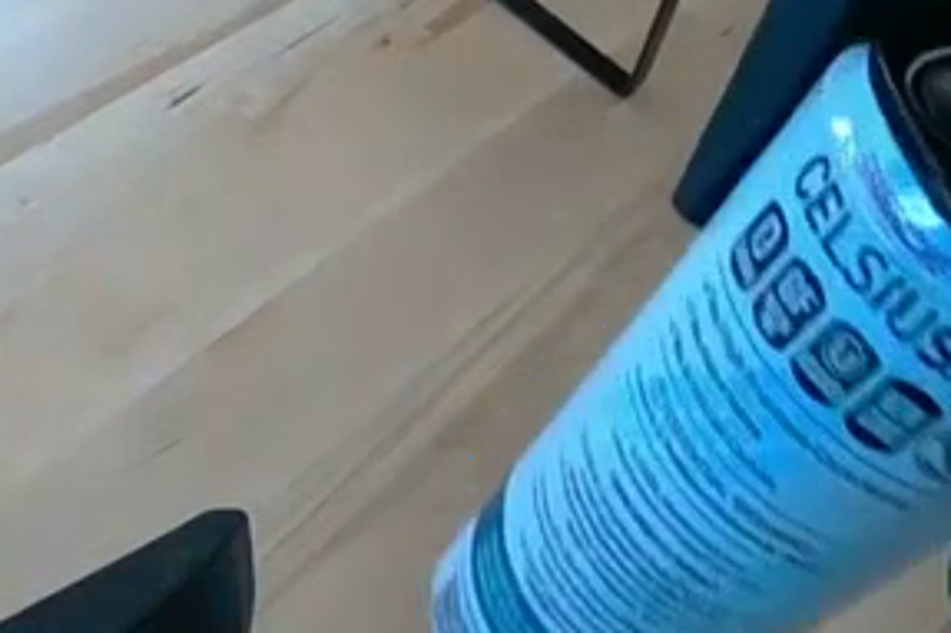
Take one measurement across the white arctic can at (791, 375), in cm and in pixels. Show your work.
True span ~ 4.8 cm
Endpoints: (697, 239), (916, 556)
Span in the image = sqrt((916 - 697)**2 + (556 - 239)**2) = 385 px
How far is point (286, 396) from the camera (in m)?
0.30
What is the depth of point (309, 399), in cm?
30.3
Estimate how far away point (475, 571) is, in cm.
19.5
